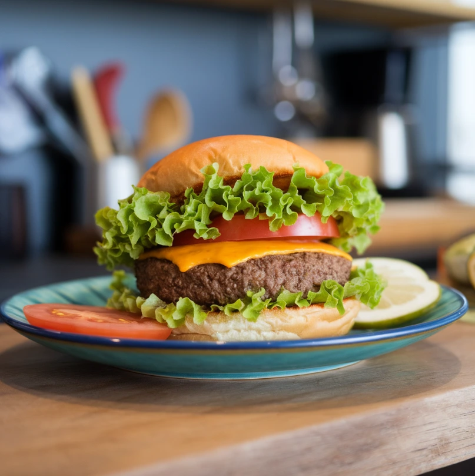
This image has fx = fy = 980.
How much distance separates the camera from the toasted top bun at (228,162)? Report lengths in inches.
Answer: approx. 19.3 in
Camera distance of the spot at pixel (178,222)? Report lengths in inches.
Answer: approx. 19.2 in
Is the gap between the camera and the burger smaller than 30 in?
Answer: yes
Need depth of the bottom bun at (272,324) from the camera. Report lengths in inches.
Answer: approx. 18.6 in
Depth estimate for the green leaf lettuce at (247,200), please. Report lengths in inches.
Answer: approx. 18.9 in
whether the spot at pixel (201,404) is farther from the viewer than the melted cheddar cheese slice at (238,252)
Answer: no
